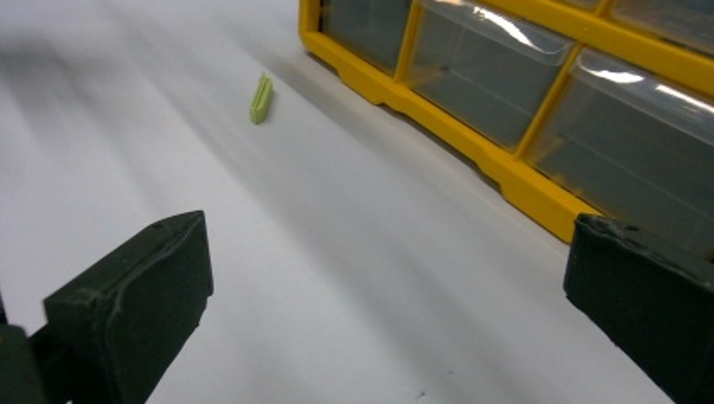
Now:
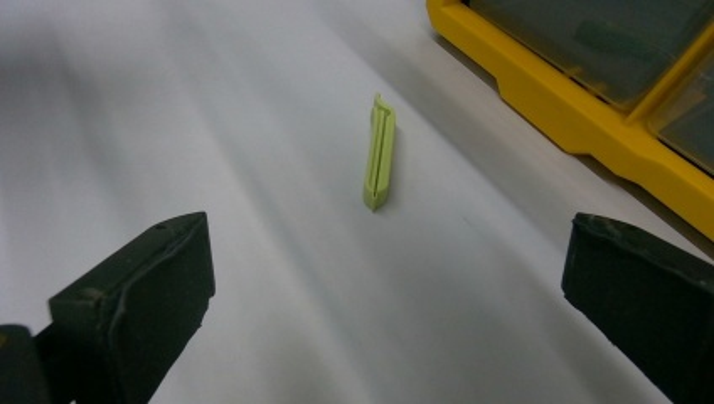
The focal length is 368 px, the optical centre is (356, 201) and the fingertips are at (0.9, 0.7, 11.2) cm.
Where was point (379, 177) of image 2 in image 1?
[259, 103]
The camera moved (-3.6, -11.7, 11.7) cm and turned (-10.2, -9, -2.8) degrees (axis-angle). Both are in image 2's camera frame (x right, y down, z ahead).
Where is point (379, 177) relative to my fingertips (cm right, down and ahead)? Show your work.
Match in image 1: (259, 103)
Lens distortion: small
Corrected for the turn = (259, 103) rotated by (10.2, 9, 2.8) degrees = (321, 29)
Parallax in y = 29 - 177 = -148 px
Pixels from centre = 29 - 201 = -172 px
Depth = (focal length * move down - pixels from centre * move ahead) / parallax = (368 * (-11.7) - (-172) * 11.7) / (-148) = (-4305.6 - (-2012.4)) / (-148) = -2293.2 / (-148) = 15.5 cm
Right of the camera = (x - centre x) * depth / focal length = (379 - 356) * 15.5 / 368 = 1.0 cm
Down from the camera = (y - centre y) * depth / focal length = (177 - 201) * 15.5 / 368 = -1.0 cm
From the fingertips = (right, down, depth) - fingertips = (1.0, -1.0, 15.5) - (0.9, 0.7, 11.2) = (0.1, -1.7, 4.3) cm
Between the fingers? no
